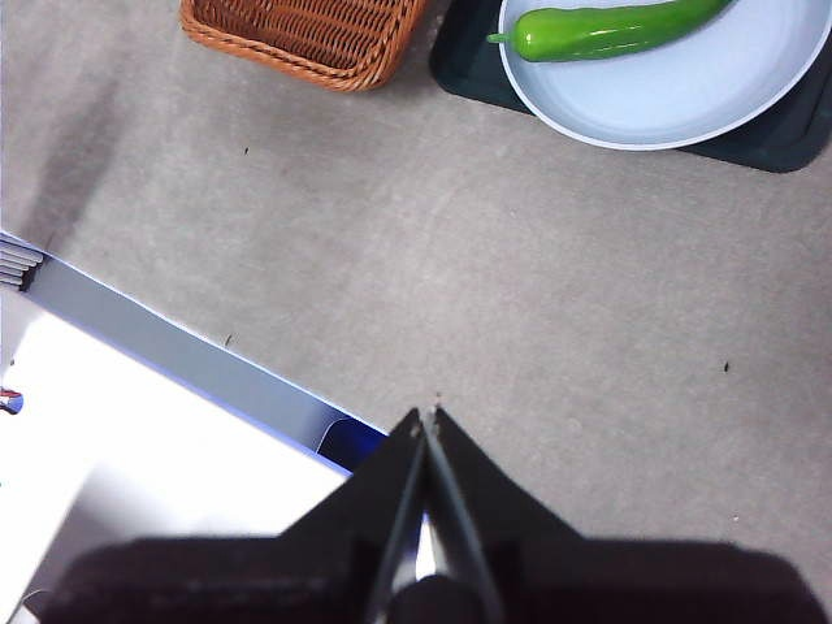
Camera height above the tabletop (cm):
38.2
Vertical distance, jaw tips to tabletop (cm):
26.1
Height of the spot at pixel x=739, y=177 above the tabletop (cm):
0.0
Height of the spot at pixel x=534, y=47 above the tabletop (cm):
3.8
